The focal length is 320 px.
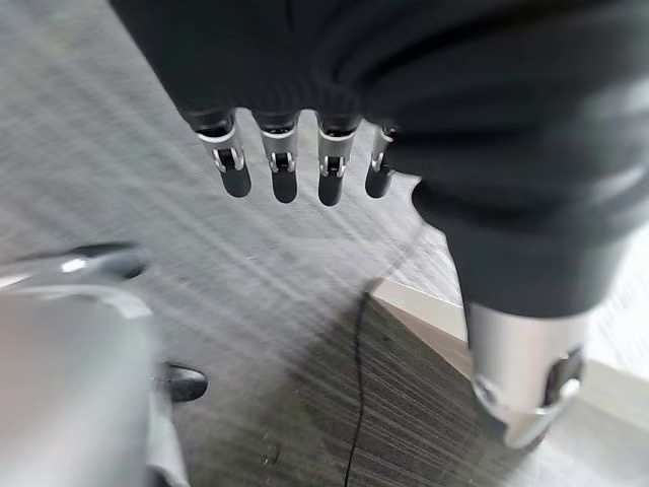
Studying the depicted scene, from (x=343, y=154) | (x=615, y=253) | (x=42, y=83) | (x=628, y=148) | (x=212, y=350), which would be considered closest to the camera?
(x=628, y=148)

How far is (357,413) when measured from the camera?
0.853 metres

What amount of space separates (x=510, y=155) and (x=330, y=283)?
0.699 meters

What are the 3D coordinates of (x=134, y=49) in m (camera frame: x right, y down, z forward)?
(-0.316, -0.340, 0.500)

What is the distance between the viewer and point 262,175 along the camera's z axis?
0.625 meters

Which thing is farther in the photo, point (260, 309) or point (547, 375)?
point (260, 309)

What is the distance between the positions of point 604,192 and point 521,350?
49 millimetres

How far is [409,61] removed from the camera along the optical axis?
0.157 ft

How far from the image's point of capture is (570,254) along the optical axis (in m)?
0.073

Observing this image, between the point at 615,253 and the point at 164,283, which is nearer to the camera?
the point at 615,253

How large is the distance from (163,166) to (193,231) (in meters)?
0.122

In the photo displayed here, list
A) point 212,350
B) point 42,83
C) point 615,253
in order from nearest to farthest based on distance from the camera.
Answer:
point 615,253 → point 42,83 → point 212,350

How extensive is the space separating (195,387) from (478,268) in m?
0.698

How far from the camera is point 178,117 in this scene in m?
0.543

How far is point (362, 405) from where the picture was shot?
856 mm

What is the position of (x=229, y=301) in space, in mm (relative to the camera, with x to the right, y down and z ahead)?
(-211, 80, 646)

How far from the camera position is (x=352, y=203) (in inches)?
28.47

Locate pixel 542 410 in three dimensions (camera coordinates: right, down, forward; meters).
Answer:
(0.072, 0.051, 0.109)

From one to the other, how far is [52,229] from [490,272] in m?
0.663

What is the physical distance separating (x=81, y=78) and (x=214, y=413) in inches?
25.58

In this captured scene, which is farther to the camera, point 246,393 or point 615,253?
point 246,393

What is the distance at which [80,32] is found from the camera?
46.7cm

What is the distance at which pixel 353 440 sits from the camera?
864 mm
